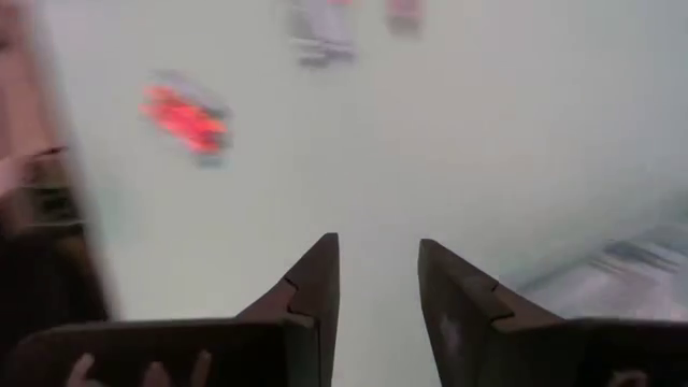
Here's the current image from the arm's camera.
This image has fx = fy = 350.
**Question:** Could you estimate how much farther the point at [227, 74] is from the camera than the point at [306, 154], in cm? Reply in plain English.
**Answer:** The range offset of the point at [227, 74] beyond the point at [306, 154] is 4.8 cm.

**Question:** Is the point at [388, 239] nearer than 50 cm to the camera or not? (Y/N)
**Answer:** Y

**Question:** I wonder if the point at [457, 116] is further away from the camera than the point at [122, 54]. (Y/N)
**Answer:** N

**Question:** More than 2.3 cm between the camera and the point at [608, 352]? (Y/N)
**Answer:** Y

**Question:** Range to the point at [288, 154], in cm? Reply in plain English.
**Answer:** In camera coordinates, the point at [288, 154] has a depth of 24.8 cm.

**Question:** Estimate how far the point at [122, 54] lies from the point at [608, 352] in the physical scene. (Unit: cm) Reply in plain English.
**Answer:** The Euclidean distance from the point at [608, 352] to the point at [122, 54] measures 44.7 cm.

